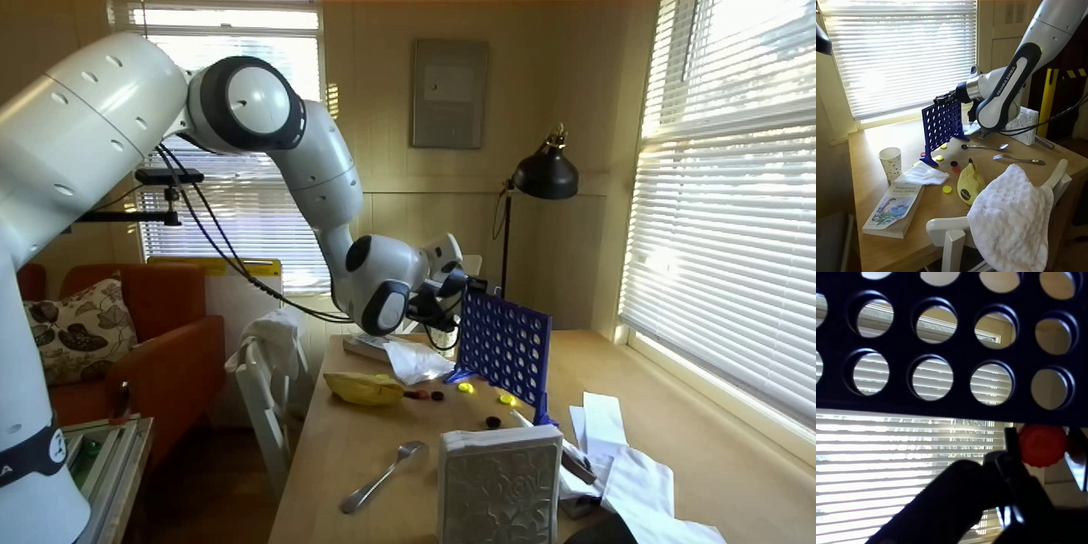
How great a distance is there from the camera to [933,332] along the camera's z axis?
70.4 centimetres

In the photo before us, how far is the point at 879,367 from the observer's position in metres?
0.646

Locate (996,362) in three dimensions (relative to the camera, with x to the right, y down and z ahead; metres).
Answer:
(0.025, -0.026, 0.154)

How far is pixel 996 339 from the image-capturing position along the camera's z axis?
78.1 centimetres

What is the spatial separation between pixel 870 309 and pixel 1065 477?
717 millimetres

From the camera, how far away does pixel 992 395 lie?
755 mm

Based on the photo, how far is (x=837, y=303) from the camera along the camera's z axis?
15.7 centimetres

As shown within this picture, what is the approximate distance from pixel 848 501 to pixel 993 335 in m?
0.550

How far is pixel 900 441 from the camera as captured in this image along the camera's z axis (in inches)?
26.76

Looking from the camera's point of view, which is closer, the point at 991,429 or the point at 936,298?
the point at 936,298

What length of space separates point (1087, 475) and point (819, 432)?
59.9 cm

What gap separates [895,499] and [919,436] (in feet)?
0.521

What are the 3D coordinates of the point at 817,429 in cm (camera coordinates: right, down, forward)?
(-27.3, 4.3, 62.0)

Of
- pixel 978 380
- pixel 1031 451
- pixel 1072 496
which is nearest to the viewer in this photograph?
pixel 1031 451

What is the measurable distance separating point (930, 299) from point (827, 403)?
78 mm

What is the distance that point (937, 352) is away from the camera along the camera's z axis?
6.07 inches

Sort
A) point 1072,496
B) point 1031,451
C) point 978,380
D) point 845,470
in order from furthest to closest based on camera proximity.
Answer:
point 1072,496, point 978,380, point 845,470, point 1031,451

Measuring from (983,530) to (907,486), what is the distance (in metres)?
0.262

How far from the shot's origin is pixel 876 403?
0.157 m

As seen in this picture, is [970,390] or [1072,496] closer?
[970,390]

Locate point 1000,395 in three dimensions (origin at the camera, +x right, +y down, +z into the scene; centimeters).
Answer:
(13.6, -3.6, 76.3)

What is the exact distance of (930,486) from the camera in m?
0.108

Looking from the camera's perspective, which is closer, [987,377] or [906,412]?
[906,412]
